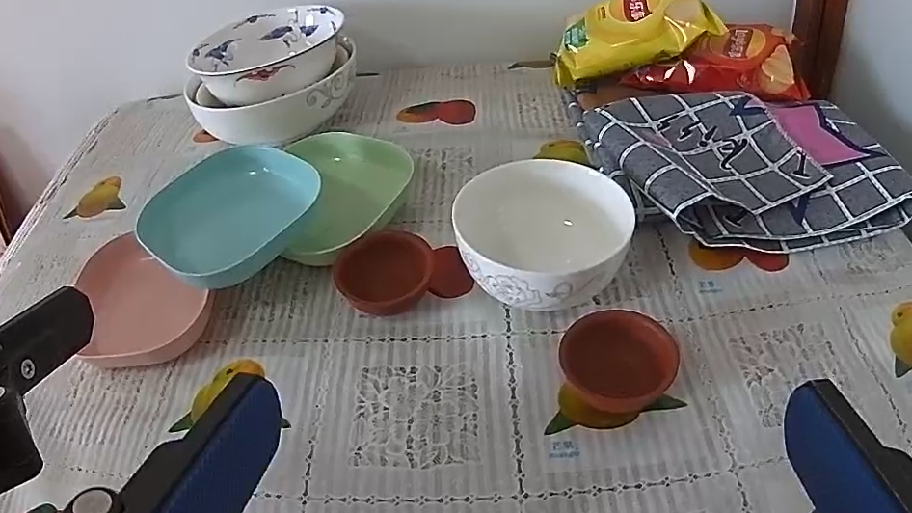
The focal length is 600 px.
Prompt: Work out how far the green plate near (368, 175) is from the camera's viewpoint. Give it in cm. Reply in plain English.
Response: The estimated depth of the green plate near (368, 175) from the camera is 52.2 cm.

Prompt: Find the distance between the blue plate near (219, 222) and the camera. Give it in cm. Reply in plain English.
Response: The blue plate near (219, 222) has a depth from the camera of 43.4 cm.

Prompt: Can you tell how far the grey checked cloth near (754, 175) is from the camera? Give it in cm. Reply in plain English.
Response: In camera coordinates, the grey checked cloth near (754, 175) has a depth of 48.4 cm.

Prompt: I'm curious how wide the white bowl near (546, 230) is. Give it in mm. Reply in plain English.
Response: The span of the white bowl near (546, 230) from edge to edge is 118 mm.

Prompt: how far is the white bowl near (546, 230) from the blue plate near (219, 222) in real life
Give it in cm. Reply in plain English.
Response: From the blue plate near (219, 222) to the white bowl near (546, 230) it is 26.3 cm.

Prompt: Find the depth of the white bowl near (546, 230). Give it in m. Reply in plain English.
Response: The distance between the lens and the white bowl near (546, 230) is 0.435 m.

